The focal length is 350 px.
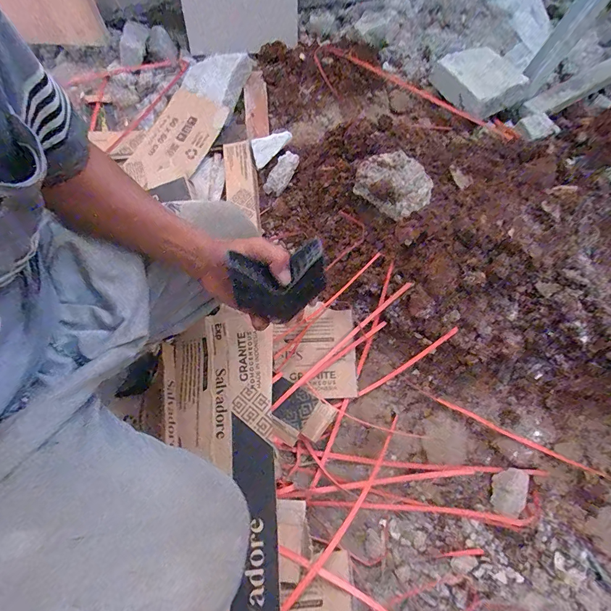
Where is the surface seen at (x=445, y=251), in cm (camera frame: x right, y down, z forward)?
(26.6, -10.3, 66.7)

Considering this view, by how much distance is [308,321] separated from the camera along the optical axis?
2.305 ft

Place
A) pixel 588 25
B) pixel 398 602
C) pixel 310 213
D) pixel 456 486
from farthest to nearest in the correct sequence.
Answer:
pixel 588 25
pixel 310 213
pixel 456 486
pixel 398 602

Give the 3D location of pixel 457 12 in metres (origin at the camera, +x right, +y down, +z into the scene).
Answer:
(0.479, -0.924, 1.103)

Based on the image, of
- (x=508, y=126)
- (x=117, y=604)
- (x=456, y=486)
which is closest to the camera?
(x=117, y=604)

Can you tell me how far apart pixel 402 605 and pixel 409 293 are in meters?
0.509

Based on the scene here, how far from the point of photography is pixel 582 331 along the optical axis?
602mm

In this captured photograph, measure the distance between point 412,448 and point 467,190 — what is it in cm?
54.4

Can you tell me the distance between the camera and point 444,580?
559 mm

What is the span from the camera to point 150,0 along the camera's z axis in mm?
1062

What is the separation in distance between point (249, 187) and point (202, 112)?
0.934 ft

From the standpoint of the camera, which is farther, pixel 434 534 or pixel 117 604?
pixel 434 534

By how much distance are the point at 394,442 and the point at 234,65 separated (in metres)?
1.062

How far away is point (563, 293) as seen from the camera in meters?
0.642

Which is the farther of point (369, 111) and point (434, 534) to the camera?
point (369, 111)

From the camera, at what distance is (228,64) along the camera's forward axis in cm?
99.5

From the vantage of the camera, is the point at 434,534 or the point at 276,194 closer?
the point at 434,534

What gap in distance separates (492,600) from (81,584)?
608 millimetres

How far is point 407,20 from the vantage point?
1.172 meters

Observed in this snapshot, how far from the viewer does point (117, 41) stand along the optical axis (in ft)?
3.646

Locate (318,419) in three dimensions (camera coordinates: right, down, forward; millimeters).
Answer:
(24, 206, 631)

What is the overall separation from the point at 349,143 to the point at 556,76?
1.009 m

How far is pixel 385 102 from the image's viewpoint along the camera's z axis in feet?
3.457
